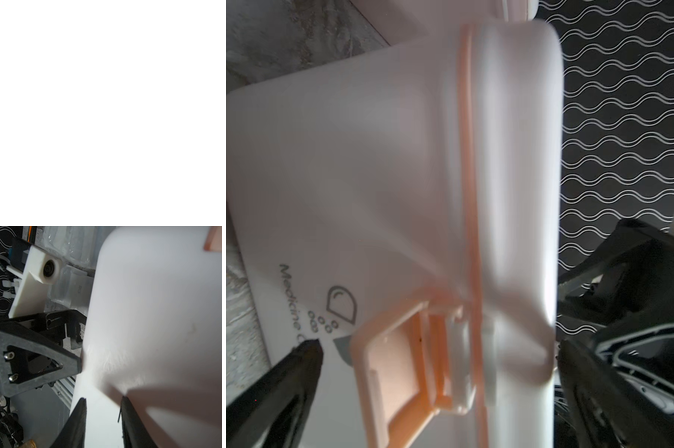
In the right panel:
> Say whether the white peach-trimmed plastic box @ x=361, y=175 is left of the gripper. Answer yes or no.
yes
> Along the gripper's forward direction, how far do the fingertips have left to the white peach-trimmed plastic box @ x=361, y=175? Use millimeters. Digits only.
23
